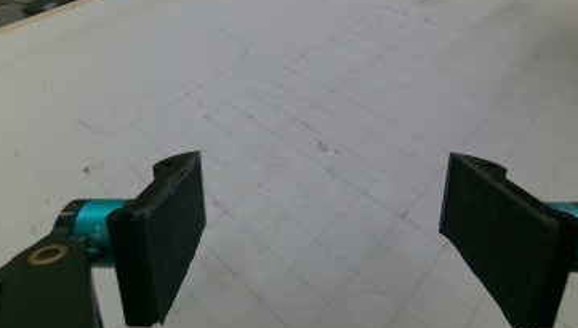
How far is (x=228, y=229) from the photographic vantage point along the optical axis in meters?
0.181

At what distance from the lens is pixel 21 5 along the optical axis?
1.906 meters

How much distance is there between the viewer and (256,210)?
18.7 cm

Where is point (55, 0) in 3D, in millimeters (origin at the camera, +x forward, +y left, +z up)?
(1857, 1270, 887)

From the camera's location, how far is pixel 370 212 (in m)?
0.184

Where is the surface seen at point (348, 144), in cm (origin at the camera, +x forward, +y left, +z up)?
(21.6, -3.7, 1.2)

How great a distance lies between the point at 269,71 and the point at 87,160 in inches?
5.67

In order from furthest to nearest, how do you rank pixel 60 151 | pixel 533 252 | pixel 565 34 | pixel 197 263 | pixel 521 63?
pixel 565 34 > pixel 521 63 > pixel 60 151 > pixel 197 263 > pixel 533 252

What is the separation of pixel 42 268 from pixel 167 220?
0.079 feet

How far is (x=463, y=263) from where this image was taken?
162 millimetres

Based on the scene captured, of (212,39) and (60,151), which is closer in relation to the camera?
(60,151)

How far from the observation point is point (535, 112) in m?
0.228

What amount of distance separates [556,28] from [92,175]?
0.384 metres

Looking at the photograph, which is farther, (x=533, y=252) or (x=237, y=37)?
(x=237, y=37)

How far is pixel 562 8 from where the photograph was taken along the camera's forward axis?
1.048ft

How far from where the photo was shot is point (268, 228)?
0.180 metres

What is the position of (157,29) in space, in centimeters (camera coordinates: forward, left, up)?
(32.9, 12.6, 12.9)

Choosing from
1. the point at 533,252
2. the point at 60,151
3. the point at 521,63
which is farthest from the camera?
the point at 521,63

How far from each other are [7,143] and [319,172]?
0.212 meters

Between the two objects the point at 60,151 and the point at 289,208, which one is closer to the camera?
the point at 289,208

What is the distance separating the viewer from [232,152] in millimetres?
217

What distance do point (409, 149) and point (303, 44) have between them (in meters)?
0.142
